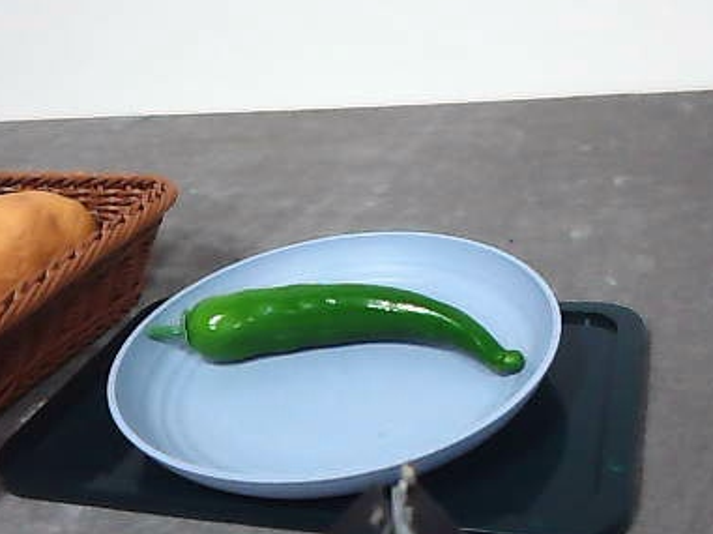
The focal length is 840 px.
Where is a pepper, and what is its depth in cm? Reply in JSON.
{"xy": [343, 319], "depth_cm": 39.6}
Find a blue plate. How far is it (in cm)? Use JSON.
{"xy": [322, 430], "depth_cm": 35.4}
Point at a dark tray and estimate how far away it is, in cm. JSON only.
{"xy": [577, 458], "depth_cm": 32.1}
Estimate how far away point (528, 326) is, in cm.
37.0
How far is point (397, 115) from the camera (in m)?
0.738
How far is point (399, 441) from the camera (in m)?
0.340
